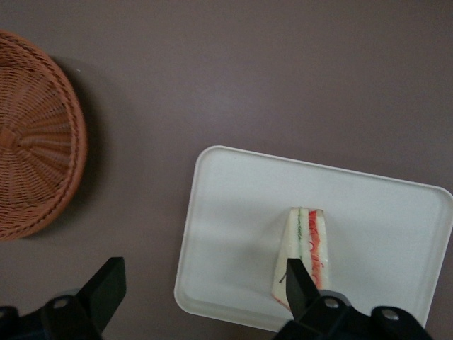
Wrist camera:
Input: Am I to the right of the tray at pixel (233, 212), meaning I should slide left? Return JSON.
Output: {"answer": false}
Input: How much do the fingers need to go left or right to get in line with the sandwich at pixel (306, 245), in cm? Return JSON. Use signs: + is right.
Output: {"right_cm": 12.3}
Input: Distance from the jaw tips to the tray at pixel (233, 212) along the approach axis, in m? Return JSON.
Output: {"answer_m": 0.248}
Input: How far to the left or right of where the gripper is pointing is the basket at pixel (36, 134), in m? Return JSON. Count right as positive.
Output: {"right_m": -0.277}
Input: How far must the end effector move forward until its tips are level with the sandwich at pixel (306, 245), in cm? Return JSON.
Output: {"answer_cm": 21.0}
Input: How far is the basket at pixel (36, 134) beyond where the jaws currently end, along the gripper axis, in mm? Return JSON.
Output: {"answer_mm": 266}
